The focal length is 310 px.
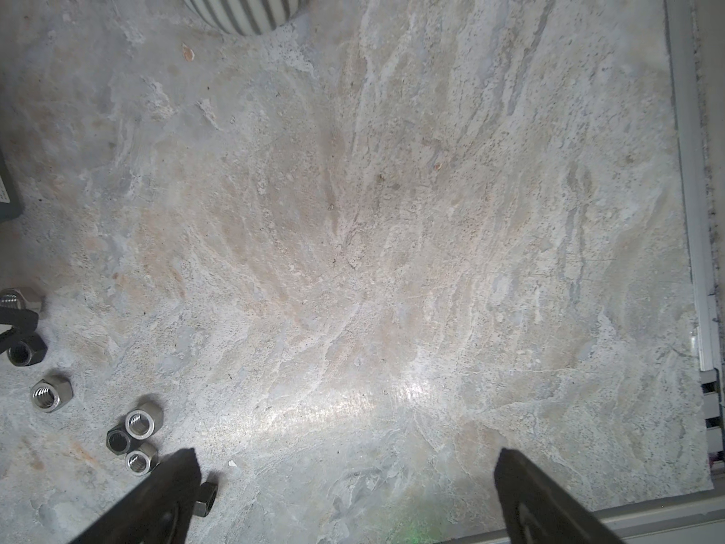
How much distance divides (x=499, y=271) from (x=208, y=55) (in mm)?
267

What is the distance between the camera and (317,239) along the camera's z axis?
0.238m

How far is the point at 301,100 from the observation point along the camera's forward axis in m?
0.234

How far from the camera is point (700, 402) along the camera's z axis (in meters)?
0.253

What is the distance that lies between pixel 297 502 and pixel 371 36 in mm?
348

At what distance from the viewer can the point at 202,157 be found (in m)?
0.232

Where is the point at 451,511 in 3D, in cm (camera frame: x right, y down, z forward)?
(7.4, 19.0, 25.0)

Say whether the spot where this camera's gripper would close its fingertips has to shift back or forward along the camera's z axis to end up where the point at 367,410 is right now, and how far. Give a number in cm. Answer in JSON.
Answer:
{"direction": "forward", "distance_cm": 15.4}

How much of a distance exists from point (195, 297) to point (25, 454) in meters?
0.203

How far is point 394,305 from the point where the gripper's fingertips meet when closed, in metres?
0.158

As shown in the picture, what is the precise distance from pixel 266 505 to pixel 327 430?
0.083 m

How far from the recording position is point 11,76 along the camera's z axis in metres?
0.225

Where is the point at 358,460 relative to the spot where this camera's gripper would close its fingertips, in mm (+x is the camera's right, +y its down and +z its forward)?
(2, 91, 155)

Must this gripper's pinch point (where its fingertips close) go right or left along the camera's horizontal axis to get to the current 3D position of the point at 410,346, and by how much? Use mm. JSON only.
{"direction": "right", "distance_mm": 44}

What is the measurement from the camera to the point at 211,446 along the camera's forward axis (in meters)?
0.241

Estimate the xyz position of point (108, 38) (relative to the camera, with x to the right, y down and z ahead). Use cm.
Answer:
(-18.9, -16.2, 22.7)

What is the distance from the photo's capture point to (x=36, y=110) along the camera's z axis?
22.6 cm

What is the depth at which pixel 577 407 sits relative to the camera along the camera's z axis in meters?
0.250

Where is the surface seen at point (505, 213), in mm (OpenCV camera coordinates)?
(108, -40, 242)

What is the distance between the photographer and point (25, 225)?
0.751ft

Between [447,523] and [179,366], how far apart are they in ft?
0.841

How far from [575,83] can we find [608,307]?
15.8cm
